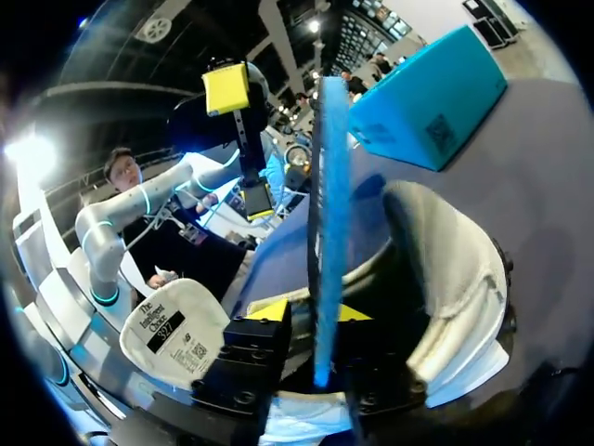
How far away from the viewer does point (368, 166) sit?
474 mm

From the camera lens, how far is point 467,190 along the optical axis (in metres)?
0.164

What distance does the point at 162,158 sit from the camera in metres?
4.979

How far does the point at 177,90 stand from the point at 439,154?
6206 millimetres

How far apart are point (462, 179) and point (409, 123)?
9.8cm

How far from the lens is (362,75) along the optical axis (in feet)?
16.078

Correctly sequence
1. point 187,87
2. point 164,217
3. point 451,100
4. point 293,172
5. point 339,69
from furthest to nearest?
point 339,69 → point 187,87 → point 293,172 → point 164,217 → point 451,100

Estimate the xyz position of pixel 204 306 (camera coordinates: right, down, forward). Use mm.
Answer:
(-73, 54, 114)

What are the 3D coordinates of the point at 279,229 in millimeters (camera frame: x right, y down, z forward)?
(-132, 3, 852)

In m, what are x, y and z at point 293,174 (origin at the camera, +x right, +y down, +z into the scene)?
(-0.227, -0.756, 2.659)

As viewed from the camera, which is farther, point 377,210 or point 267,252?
point 267,252

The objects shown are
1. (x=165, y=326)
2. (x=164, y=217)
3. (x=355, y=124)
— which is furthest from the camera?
(x=164, y=217)

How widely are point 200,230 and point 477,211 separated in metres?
1.018

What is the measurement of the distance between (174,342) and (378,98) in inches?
12.58

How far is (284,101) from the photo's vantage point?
5.799 meters

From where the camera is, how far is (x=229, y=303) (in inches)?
26.65

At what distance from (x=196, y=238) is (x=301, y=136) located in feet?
9.454

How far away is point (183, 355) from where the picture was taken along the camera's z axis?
7.8 cm

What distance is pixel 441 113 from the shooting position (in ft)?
0.615

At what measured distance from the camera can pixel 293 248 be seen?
0.516 m

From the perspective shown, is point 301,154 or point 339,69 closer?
point 301,154

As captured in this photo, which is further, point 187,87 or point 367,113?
point 187,87

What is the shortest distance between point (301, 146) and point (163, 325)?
131.22 inches
